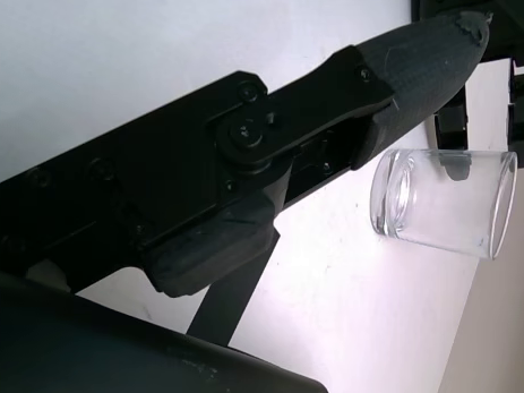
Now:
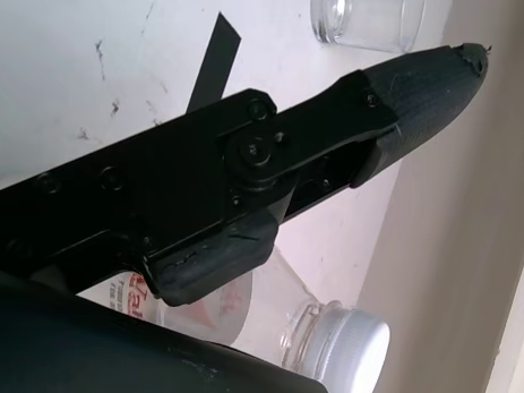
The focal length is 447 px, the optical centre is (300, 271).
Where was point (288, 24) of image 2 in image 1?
[341, 209]
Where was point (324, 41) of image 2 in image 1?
[382, 228]
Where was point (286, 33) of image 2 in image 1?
[339, 220]
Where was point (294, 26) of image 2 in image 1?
[349, 212]
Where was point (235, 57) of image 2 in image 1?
[272, 252]
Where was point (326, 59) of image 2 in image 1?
[382, 248]
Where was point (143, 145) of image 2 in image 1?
on the gripper
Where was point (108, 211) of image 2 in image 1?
on the gripper
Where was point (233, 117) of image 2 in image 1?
on the gripper
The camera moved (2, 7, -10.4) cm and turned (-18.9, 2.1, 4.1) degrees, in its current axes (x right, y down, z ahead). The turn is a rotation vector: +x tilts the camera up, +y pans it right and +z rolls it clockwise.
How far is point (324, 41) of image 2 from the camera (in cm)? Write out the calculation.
In image 1: (382, 228)
Lens distortion: small
With the camera's turn undone = (382, 228) rotated by (18.9, -2.1, -4.1) degrees = (363, 63)
Disparity in x = 363 − 324 = 39 px
Pixels from centre = 363 − 300 = 63 px
Depth = (focal length × move right − pixels from centre × move ahead) / disparity = (447 × 2 − 63 × (-10.4)) / 39 = (894 − (-655.2)) / 39 = 1549.2 / 39 = 39.7 cm
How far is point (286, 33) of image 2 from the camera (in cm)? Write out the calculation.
In image 1: (339, 220)
Lens distortion: small
With the camera's turn undone = (339, 220) rotated by (18.9, -2.1, -4.1) degrees = (316, 57)
Disparity in x = 316 − 286 = 30 px
Pixels from centre = 316 − 300 = 16 px
Depth = (focal length × move right − pixels from centre × move ahead) / disparity = (447 × 2 − 16 × (-10.4)) / 30 = (894 − (-166.4)) / 30 = 1060.4 / 30 = 35.3 cm
